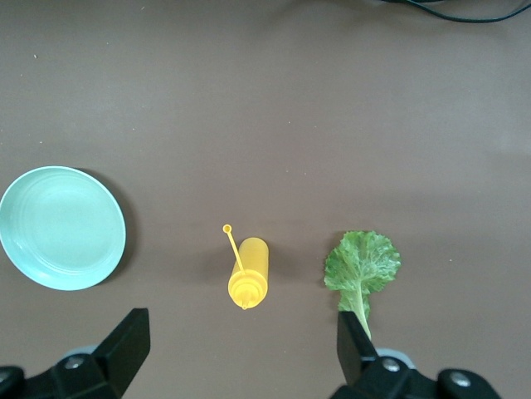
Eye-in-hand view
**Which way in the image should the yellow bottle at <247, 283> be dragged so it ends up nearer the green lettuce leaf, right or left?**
right

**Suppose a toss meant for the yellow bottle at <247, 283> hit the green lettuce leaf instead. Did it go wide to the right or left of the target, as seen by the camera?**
right

